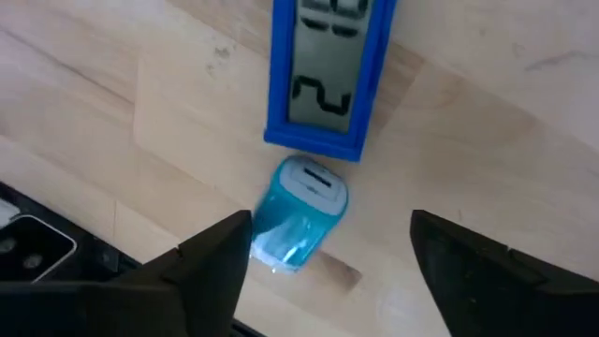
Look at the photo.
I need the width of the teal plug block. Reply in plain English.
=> It's about 26 mm across.
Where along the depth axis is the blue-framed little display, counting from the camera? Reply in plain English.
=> Close to 95 mm.
